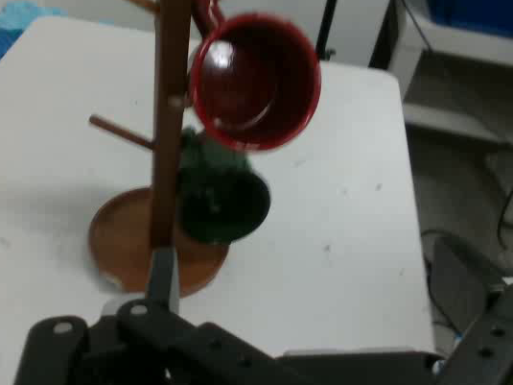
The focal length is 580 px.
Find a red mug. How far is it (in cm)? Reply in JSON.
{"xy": [256, 73], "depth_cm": 46.2}
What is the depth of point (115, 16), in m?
1.31
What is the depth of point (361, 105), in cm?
87.8
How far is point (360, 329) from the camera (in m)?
0.57
